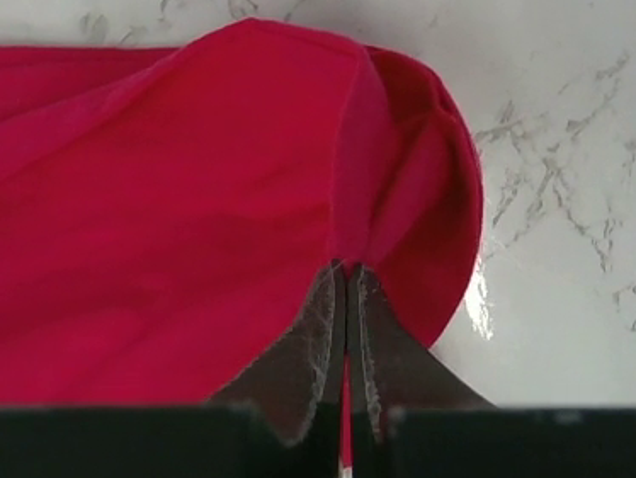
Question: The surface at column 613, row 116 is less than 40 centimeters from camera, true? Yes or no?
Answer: yes

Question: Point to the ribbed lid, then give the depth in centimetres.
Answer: not visible

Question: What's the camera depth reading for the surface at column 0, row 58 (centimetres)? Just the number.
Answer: 28.2

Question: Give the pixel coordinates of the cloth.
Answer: column 157, row 191

